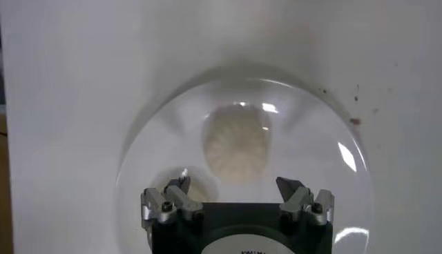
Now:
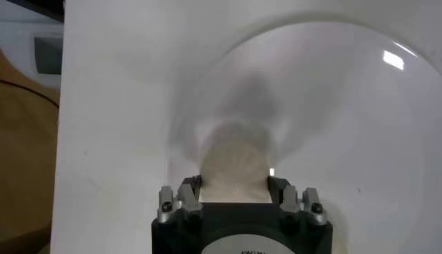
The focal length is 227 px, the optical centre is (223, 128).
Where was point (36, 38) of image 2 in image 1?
out of view
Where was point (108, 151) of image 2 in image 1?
[62, 203]
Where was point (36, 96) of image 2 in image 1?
out of view
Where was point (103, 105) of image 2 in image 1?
[52, 162]
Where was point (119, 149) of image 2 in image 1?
[72, 200]
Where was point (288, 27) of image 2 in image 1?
[208, 83]
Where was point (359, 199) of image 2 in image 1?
hidden
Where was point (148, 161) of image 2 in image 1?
[100, 207]
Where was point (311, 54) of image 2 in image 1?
[232, 103]
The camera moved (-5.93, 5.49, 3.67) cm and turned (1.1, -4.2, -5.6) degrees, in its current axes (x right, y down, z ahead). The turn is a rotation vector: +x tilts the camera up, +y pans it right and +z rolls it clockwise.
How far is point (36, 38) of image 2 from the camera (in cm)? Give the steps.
In image 1: out of view, so can't triangulate
Depth ~ 79.3 cm
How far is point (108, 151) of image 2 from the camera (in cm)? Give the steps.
In image 1: (62, 203)
Lens distortion: small
Without the rotation = (62, 203) rotated by (-1.1, 4.2, 5.6) degrees = (79, 189)
Disparity in y = 189 - 151 = 38 px
Pixels from centre = 189 - 128 = 61 px
Depth = (focal length * move down - pixels from centre * move ahead) / disparity = (227 * 5.49 - 61 * 3.67) / 38 = (1246.23 - 223.87) / 38 = 1022.36 / 38 = 26.9 cm
